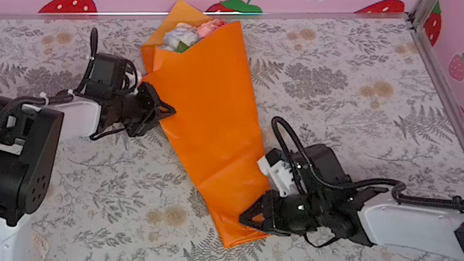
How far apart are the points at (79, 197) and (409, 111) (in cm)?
73.7
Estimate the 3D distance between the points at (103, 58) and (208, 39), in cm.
33.1
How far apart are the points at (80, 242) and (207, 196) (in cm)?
24.8
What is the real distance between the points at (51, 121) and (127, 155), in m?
0.428
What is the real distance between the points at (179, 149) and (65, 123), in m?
0.362
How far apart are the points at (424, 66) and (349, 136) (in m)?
0.300
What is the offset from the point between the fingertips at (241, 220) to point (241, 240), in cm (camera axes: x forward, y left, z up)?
-1.4, 0.2, -3.2
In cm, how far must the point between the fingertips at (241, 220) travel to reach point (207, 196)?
7.6
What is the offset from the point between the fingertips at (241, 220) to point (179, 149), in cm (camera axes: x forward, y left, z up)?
9.3, 11.3, 11.4
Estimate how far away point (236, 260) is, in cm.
85.5
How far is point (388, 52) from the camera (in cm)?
116.8
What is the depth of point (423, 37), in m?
1.266
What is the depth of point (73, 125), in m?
0.702
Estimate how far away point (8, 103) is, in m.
0.595
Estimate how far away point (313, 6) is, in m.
1.258
